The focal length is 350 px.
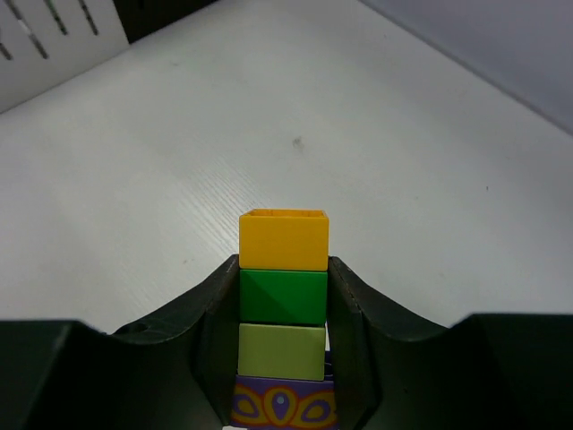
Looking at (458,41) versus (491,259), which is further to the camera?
(458,41)

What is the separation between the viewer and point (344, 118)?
415mm

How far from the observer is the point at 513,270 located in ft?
1.116

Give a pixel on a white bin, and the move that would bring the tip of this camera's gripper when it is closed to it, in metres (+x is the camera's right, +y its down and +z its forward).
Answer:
(54, 37), offset (-0.250, -0.213, 0.231)

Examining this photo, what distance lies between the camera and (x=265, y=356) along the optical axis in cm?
12.5

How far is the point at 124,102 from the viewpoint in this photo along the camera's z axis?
0.409 meters

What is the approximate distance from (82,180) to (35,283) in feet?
0.358

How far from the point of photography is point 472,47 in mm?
481

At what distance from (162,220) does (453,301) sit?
0.937ft

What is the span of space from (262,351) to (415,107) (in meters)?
0.391

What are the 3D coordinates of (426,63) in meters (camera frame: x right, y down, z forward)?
(0.191, -0.200, 0.466)

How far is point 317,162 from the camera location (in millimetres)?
385

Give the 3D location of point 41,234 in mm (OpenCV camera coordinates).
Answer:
(-230, 20, 332)

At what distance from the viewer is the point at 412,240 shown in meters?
0.349

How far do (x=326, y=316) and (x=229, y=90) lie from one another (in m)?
0.358

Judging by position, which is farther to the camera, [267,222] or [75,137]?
[75,137]

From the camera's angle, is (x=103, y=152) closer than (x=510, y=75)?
Yes

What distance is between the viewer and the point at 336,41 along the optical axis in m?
0.476
